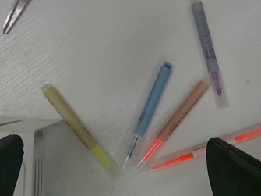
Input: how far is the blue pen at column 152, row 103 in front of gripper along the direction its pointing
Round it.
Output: ~0.12 m
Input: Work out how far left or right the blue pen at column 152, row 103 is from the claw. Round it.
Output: Right: 0.03 m
